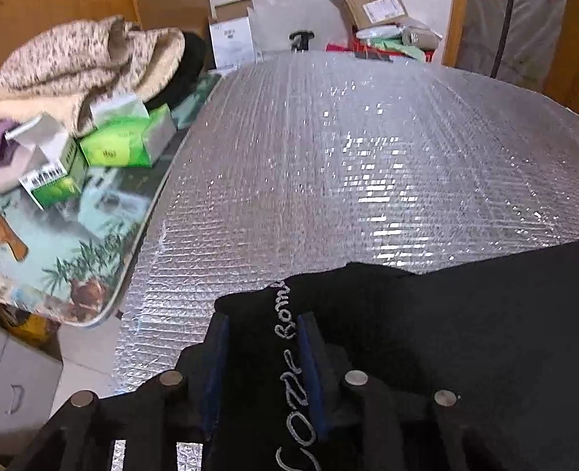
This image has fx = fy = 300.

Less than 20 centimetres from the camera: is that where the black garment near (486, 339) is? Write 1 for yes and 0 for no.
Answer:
1
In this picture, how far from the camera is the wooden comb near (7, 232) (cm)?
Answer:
About 32.8 centimetres
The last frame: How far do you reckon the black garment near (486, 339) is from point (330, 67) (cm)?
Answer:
About 30.2 centimetres
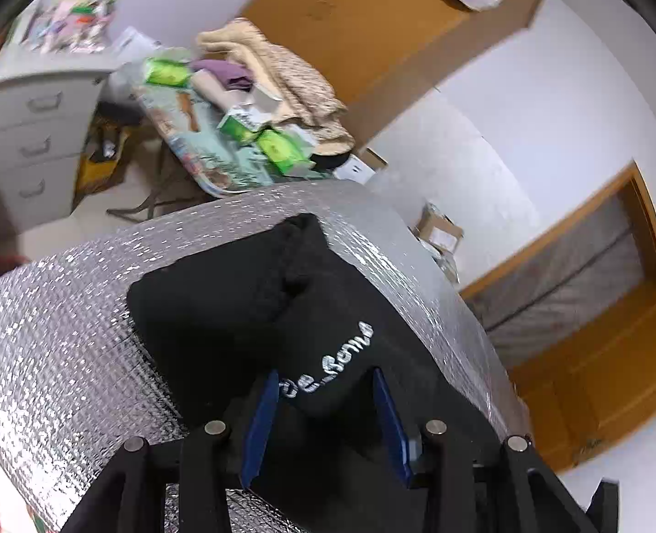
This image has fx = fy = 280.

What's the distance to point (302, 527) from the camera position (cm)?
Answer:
About 9.5 centimetres
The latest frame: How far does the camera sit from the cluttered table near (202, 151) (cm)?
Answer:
About 48.0 centimetres
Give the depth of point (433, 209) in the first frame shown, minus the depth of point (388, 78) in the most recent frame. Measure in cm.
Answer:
-69.1 centimetres
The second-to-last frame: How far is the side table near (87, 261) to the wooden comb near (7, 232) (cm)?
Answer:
About 22.8 centimetres
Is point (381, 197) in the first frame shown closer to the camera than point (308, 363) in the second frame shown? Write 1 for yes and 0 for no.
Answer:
0
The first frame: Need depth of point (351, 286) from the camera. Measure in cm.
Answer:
About 13.1 centimetres
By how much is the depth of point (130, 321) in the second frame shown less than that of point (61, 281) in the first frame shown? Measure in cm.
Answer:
16.2 centimetres
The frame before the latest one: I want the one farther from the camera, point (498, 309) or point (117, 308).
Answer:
Point (117, 308)
